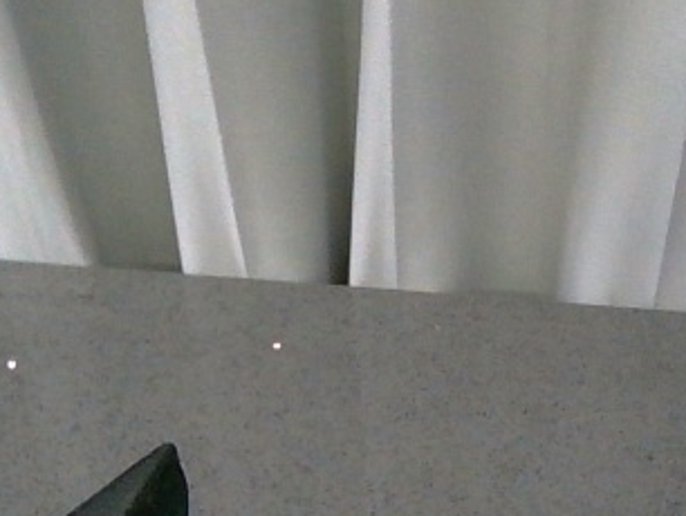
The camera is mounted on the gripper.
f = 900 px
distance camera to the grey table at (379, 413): 21.7 in.
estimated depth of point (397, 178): 24.0 in.
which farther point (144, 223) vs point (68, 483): Point (144, 223).
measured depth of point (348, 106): 25.2 in.
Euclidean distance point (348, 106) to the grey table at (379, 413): 8.7 in.
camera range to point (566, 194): 25.3 in.
